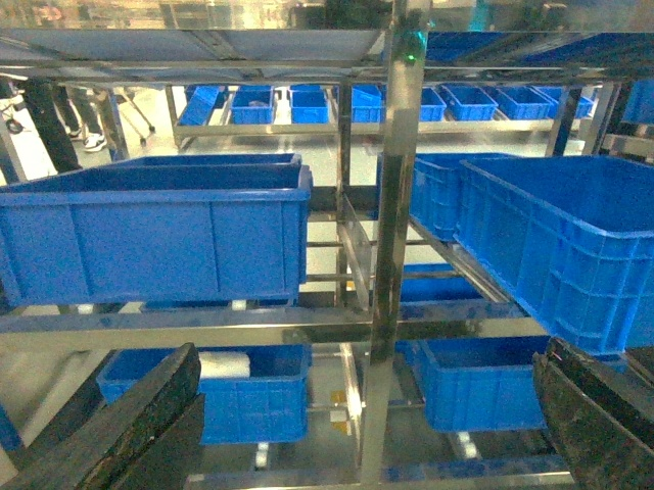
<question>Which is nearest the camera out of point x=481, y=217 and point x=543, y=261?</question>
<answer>Point x=543, y=261</answer>
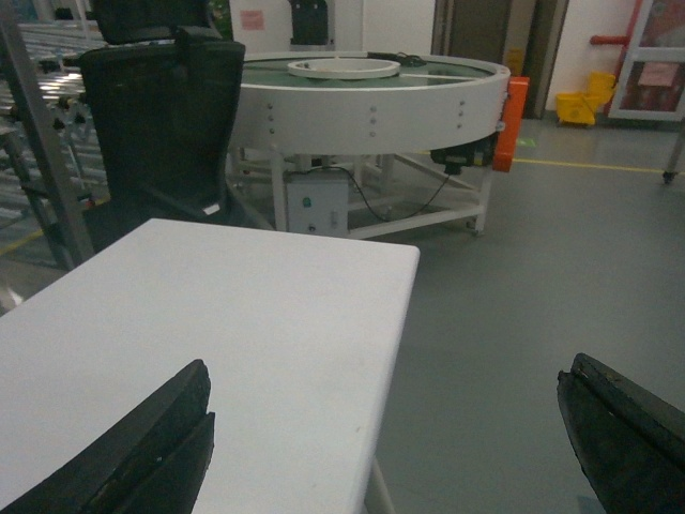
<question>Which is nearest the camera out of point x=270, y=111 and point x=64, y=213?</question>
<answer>Point x=64, y=213</answer>
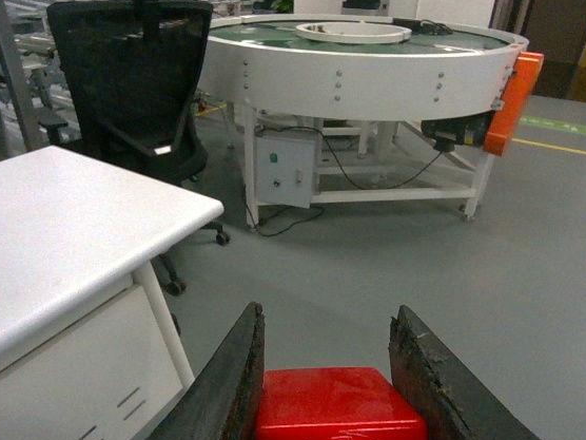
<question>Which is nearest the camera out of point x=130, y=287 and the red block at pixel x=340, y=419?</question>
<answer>The red block at pixel x=340, y=419</answer>
